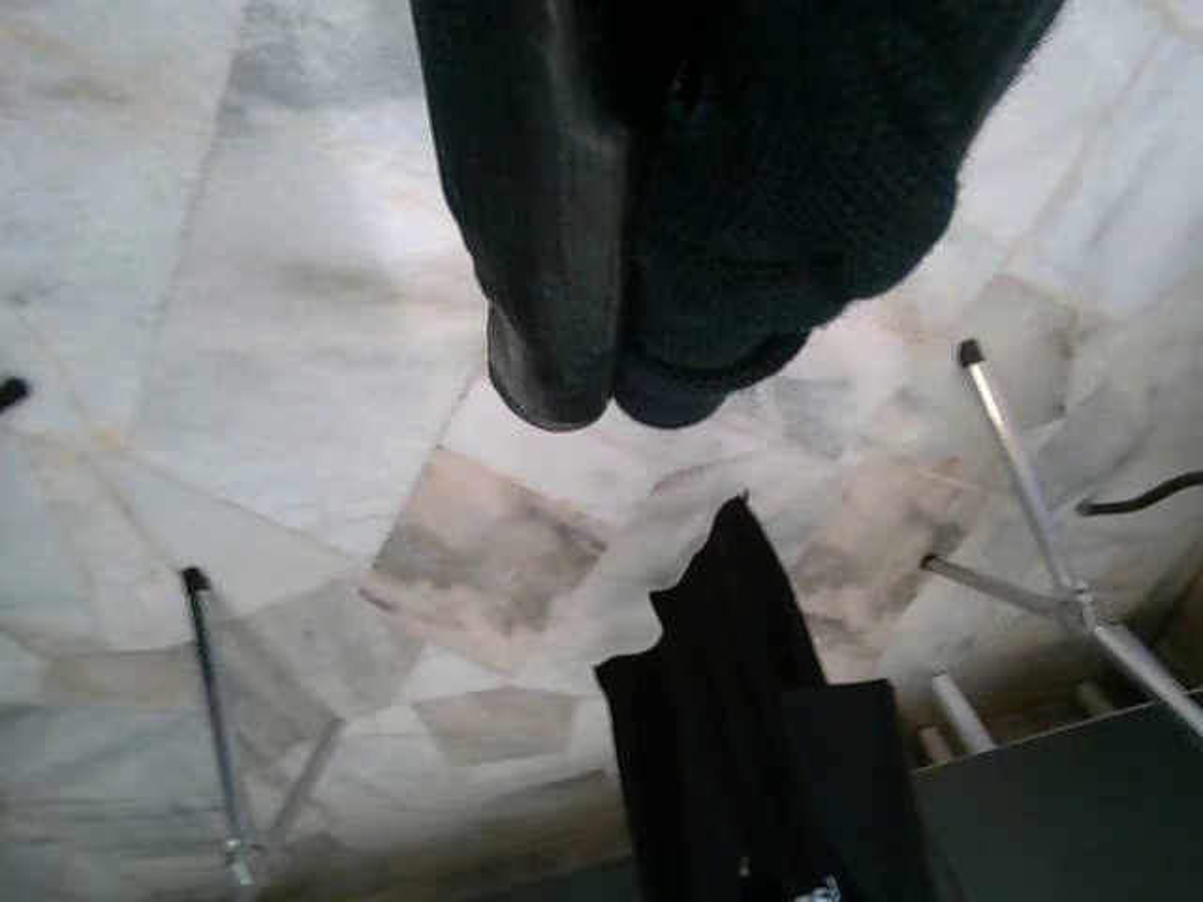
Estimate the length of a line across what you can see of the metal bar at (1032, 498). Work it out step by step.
True size ≈ 34.0 cm
Edge pixels: (966, 343), (1071, 590)
Apparent size = √((1071 - 966)² + (590 - 343)²) = 268 px
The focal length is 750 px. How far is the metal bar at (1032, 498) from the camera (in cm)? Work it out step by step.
Distance from the camera = focal length · true size / apparent size = 750 · 34.0 / 268 = 95.1 cm
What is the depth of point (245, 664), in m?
1.080
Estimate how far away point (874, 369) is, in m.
0.982
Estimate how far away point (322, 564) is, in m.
0.987
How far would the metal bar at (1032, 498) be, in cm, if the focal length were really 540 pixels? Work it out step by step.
Distance from the camera = focal length · true size / apparent size = 540 · 34.0 / 268 = 68.5 cm
